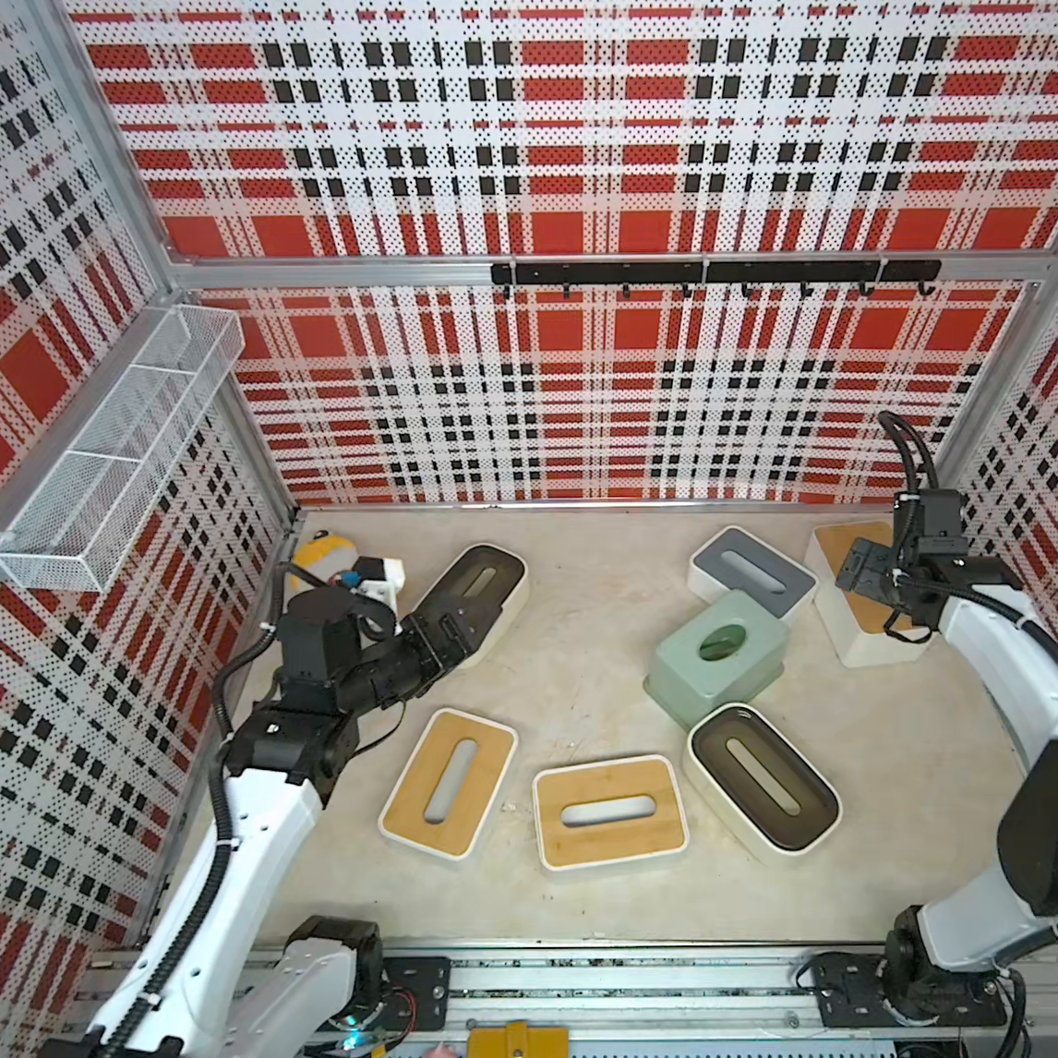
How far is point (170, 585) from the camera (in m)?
0.94
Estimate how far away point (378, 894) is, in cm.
82.5
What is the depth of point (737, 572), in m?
1.09
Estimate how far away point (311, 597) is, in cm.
58.7
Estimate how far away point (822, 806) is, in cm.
84.1
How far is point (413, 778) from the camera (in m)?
0.86
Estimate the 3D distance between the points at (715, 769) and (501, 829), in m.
0.28
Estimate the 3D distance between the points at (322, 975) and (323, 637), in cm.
30.2
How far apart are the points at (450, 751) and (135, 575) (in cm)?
46.0
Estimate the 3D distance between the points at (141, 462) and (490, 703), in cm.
52.9
